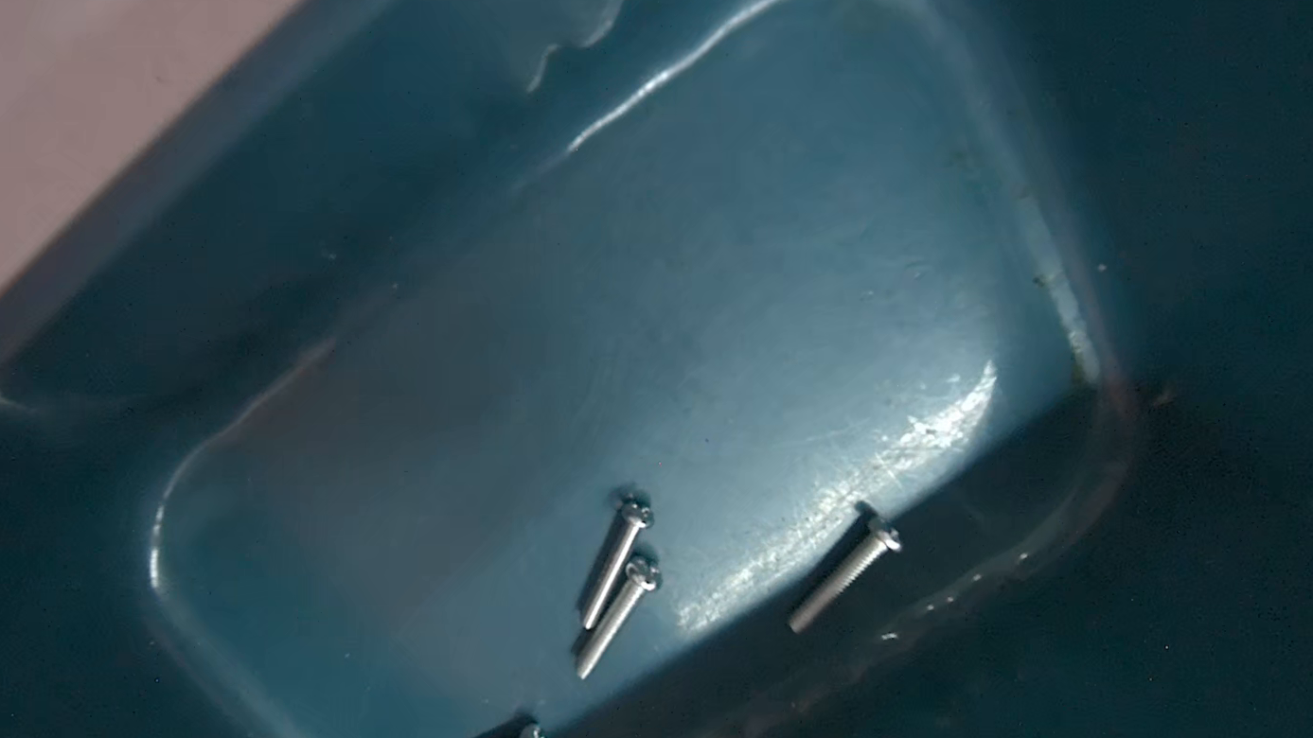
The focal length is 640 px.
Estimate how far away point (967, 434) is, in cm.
14.6
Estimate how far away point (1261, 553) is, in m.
0.122
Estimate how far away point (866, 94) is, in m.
0.123
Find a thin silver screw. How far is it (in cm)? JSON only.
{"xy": [880, 539], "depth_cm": 15.2}
